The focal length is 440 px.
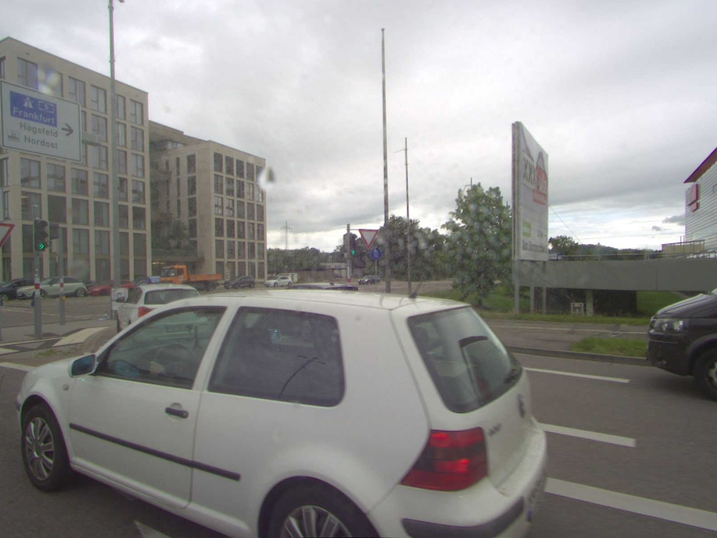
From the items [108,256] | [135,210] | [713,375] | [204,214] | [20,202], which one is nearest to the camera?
[713,375]

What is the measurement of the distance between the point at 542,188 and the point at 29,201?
59723 mm

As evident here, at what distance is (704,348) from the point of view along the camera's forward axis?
18.7ft

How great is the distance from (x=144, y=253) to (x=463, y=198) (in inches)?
1874

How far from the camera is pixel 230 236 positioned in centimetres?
7632

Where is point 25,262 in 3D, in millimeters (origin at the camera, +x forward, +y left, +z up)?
(47411, 36820, 637)

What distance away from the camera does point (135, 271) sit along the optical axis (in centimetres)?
5946

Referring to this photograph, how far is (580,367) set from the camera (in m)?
7.91

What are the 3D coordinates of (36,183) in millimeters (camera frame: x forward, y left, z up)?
(49163, 36713, 9379)

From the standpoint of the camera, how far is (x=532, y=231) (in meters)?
15.6

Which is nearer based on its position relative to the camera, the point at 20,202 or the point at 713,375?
the point at 713,375

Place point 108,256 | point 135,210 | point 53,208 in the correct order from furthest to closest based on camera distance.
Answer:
1. point 135,210
2. point 108,256
3. point 53,208

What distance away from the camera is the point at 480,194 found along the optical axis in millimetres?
31262

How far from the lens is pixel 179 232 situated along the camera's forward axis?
70.5m

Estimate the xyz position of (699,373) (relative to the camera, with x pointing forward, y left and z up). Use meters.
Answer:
(5.79, -4.38, -1.29)

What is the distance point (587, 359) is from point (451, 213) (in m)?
24.8

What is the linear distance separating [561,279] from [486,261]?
8159 millimetres

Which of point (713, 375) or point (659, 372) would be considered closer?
point (713, 375)

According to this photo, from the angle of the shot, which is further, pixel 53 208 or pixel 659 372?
pixel 53 208

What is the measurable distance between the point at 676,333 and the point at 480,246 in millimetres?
24136

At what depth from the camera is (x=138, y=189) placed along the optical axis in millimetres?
60267

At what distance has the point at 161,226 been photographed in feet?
256

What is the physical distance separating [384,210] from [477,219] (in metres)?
13.0
